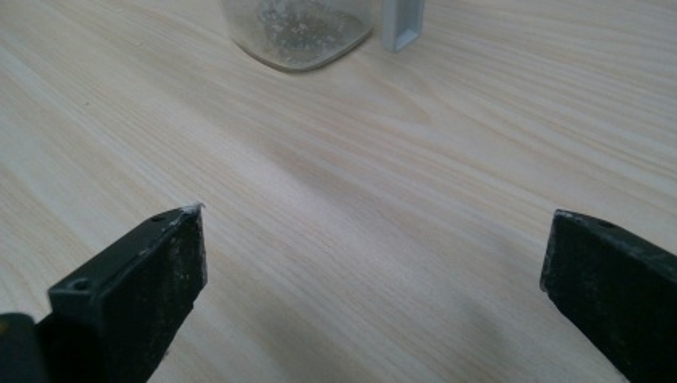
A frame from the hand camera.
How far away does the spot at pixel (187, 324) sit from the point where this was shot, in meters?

0.113

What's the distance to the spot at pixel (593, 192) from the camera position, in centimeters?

13.8

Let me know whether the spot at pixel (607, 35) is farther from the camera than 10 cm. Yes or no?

yes

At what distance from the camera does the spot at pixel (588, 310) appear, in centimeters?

7.2

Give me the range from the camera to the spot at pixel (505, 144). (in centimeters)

15.3

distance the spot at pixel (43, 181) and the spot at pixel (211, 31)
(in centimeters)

12.1

